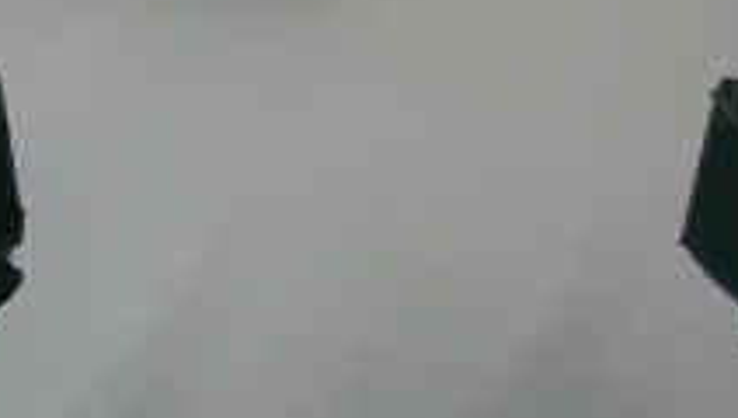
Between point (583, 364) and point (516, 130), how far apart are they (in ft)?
0.229

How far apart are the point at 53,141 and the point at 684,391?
0.188 metres

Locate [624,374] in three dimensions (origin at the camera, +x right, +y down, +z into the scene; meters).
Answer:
(0.049, 0.031, 0.154)

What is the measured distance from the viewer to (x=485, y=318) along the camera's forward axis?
167 mm

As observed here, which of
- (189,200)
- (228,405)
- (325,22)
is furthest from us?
(325,22)

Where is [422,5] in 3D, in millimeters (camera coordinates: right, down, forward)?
(18, -68, 250)

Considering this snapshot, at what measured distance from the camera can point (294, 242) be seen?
0.190 meters

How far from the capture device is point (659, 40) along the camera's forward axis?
0.219 metres

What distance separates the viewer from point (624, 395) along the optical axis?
0.497ft

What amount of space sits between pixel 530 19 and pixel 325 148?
7.9 centimetres

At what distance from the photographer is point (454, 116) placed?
211mm

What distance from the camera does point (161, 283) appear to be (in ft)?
0.615

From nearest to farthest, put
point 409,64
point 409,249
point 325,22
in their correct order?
1. point 409,249
2. point 409,64
3. point 325,22

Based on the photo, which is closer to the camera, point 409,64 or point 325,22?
point 409,64

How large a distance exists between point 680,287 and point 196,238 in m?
0.114

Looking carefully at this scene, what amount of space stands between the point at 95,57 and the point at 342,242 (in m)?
0.135

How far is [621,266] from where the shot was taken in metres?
0.171

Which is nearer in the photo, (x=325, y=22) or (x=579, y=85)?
(x=579, y=85)

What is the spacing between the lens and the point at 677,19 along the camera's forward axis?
0.224 metres

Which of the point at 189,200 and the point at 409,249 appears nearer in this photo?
the point at 409,249

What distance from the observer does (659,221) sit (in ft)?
0.582

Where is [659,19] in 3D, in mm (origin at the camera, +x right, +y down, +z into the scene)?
(85, -56, 226)
